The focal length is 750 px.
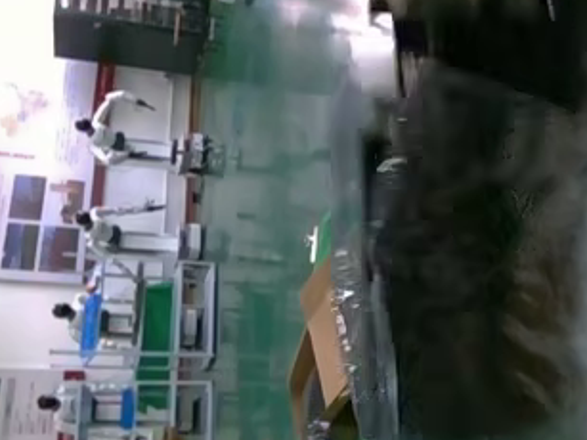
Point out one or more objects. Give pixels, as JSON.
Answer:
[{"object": "dark graphics card", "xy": [486, 259]}]

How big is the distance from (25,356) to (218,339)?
2111 mm

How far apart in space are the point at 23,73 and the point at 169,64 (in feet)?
5.03

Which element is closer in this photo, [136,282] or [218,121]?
[136,282]

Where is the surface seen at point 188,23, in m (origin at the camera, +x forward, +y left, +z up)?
(7.890, 1.078, 2.033)

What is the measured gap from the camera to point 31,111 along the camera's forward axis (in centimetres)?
816.8

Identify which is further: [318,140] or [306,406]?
[318,140]

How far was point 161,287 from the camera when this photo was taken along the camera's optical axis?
22.149 ft

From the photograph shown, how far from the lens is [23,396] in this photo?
7.26m

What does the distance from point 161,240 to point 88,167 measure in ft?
4.31

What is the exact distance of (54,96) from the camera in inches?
325.18

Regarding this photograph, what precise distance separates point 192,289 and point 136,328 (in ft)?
2.20

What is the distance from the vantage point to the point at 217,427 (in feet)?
20.66

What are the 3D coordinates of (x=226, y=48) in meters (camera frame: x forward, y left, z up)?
(7.605, 0.659, 1.716)

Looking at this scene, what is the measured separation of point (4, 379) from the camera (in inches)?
286.58

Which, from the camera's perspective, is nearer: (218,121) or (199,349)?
(199,349)

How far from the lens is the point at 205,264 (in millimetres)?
7074

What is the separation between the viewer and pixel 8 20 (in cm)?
840.5
